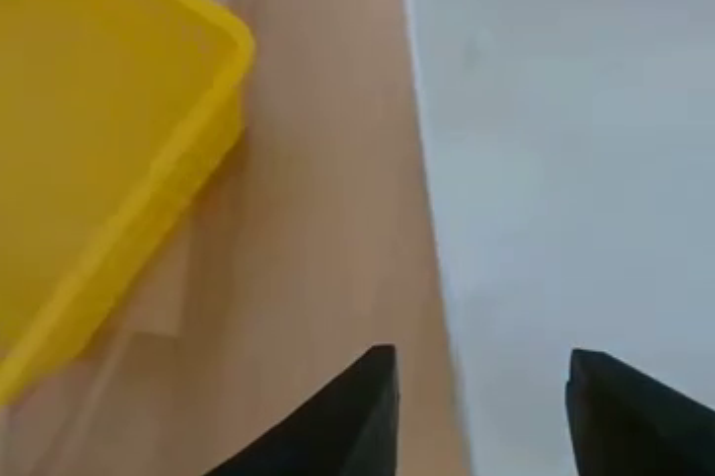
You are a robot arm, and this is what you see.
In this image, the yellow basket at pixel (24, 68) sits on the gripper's left.
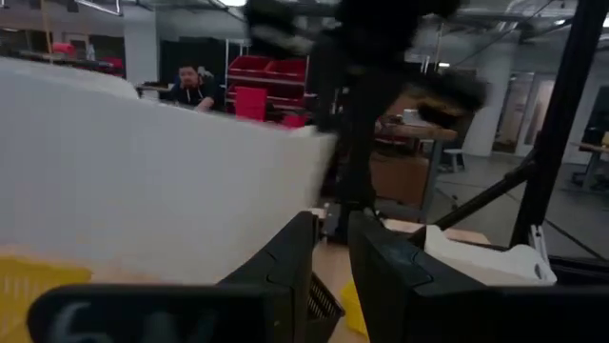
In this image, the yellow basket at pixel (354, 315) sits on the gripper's right.
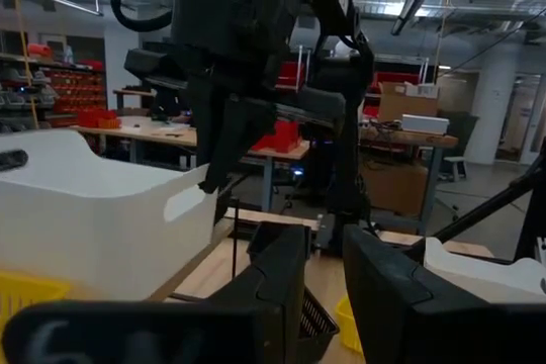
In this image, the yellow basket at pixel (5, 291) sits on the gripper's left.
